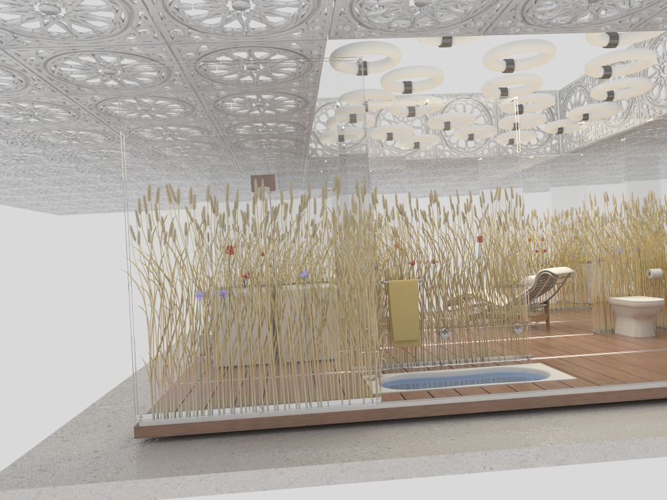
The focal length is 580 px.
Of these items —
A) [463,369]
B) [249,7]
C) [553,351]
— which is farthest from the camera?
[553,351]

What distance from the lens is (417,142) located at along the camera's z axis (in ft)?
18.4

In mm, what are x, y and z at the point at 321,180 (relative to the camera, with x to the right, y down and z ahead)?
(-90, -516, 4296)

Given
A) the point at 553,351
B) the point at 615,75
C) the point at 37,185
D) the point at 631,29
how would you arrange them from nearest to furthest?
the point at 631,29, the point at 553,351, the point at 615,75, the point at 37,185

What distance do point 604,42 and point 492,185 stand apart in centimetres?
169

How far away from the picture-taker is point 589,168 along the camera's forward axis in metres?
7.05

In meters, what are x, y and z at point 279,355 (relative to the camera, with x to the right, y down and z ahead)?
(-0.40, 0.78, 4.25)

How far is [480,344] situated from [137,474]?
3.38 meters

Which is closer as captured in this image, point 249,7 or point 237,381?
point 249,7

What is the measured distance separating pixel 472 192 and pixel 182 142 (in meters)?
2.86

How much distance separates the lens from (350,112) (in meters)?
4.32

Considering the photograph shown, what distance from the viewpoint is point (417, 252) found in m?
5.61

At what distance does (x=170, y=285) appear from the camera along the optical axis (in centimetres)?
420

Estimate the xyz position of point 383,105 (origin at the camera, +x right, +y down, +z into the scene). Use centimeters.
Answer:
(49, -141, 560)

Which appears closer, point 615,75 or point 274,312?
point 274,312

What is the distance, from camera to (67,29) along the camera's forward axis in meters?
4.00

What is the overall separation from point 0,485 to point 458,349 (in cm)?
389

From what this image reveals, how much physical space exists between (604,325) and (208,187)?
206 inches

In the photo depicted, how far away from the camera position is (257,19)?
4.01m

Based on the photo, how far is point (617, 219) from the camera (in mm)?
7068

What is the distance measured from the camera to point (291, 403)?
4.26 meters

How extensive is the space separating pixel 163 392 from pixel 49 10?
268 centimetres

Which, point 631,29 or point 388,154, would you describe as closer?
point 631,29
